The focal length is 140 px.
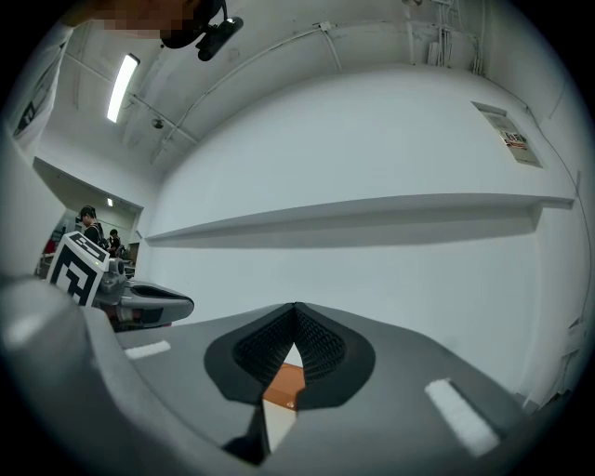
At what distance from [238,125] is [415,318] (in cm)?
199.0

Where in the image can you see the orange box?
[282,383]

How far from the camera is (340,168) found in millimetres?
547

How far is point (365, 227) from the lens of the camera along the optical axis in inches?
23.26

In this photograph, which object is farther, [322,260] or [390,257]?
[322,260]

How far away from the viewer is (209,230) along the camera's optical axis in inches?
40.51

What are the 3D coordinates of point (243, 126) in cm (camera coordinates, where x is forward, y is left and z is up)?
(110.1, 52.2, 105.7)

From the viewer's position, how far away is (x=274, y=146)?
78.0 cm

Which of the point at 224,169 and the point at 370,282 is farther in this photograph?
the point at 224,169

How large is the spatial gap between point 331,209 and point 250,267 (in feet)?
1.84

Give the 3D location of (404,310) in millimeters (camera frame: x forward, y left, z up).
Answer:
(439, -429, -294)

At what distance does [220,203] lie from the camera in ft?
2.77

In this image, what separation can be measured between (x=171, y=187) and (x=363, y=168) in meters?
2.57

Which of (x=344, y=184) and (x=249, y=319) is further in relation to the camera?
(x=344, y=184)

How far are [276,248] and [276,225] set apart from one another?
136mm

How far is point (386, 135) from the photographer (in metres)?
0.50

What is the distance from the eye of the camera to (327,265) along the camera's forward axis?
622 mm

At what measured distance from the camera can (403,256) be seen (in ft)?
1.62
